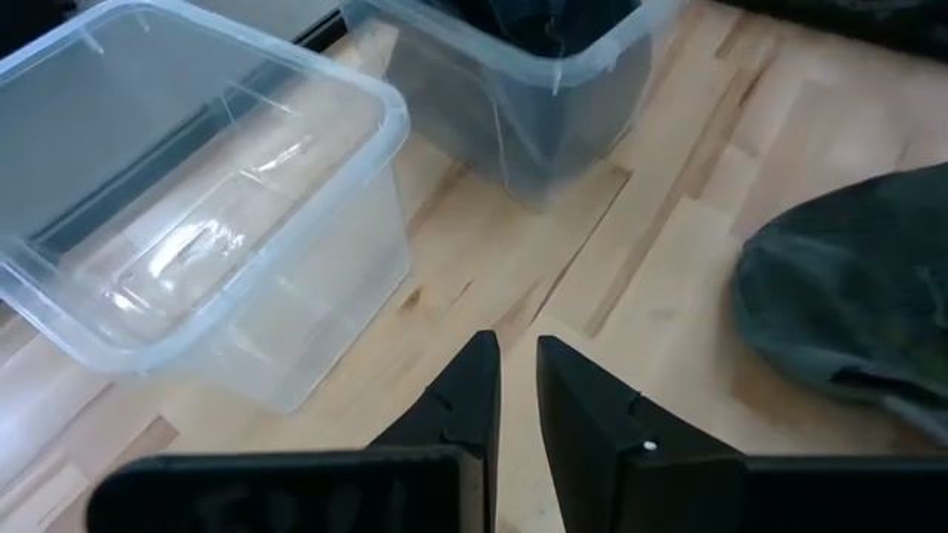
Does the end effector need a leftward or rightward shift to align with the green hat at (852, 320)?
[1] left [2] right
[2]
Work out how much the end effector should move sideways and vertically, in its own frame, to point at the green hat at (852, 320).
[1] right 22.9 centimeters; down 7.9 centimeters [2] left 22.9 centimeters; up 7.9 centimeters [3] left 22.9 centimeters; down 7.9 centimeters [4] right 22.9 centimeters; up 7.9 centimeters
[1]
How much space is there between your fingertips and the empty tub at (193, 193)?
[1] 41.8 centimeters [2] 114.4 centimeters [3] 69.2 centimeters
[1]
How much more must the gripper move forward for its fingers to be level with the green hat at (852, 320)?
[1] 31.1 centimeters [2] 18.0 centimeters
[2]
